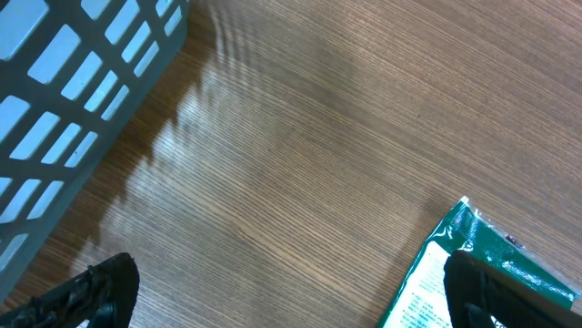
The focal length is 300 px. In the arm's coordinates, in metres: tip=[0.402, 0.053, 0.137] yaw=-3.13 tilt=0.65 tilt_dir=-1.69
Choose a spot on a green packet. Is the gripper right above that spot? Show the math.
Green packet: at (466, 231)
Spot straight below the gripper: (272, 239)
Gap right in the picture ≈ 0.164 m
Gap up in the picture ≈ 0.006 m
Picture right, in the arm's axes = (cos(yaw), sin(yaw)) = (cos(-3.13), sin(-3.13)) = (-1.000, -0.012)
Picture up, in the arm's axes = (-sin(yaw), cos(yaw)) = (0.012, -1.000)
Move = gap right × picture right + gap up × picture up = 0.164 × (-1.000, -0.012) + 0.006 × (0.012, -1.000) = (-0.164, -0.008) m
New position = tip + move = (0.402, 0.053) + (-0.164, -0.008) = (0.238, 0.045) m
Distance to move = √((-0.164)² + (-0.008)²) = 0.164 m
Lined up (within 0.02 m)? 0.164 ≥ 0.02, so no
